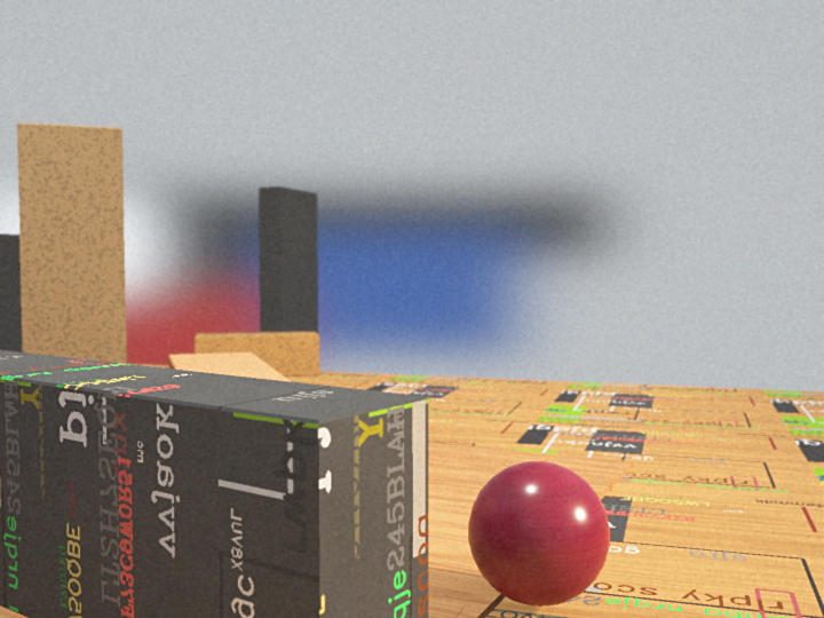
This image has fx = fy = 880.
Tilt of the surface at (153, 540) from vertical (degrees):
0
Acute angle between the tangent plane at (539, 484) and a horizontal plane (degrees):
34
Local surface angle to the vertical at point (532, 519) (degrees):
27
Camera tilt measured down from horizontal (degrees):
3
